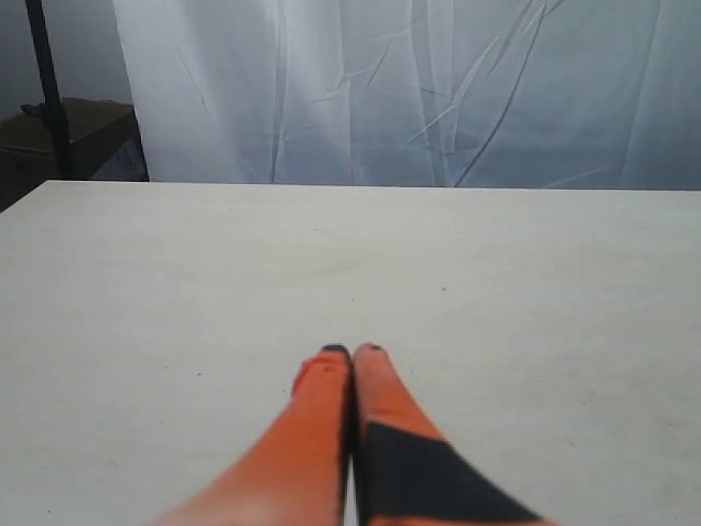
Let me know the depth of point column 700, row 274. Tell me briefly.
I'd estimate 51.2 cm.

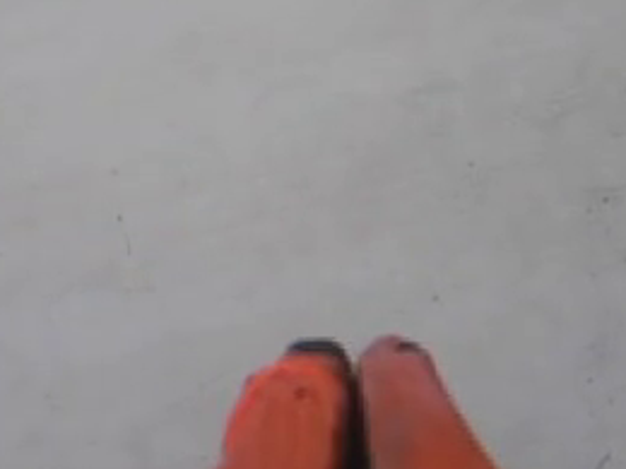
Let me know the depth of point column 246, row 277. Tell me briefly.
I'd estimate 39.7 cm.

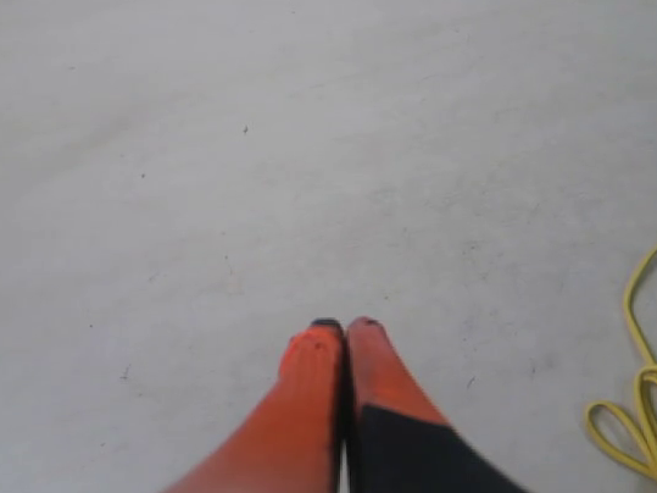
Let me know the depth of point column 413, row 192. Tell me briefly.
I'd estimate 43.1 cm.

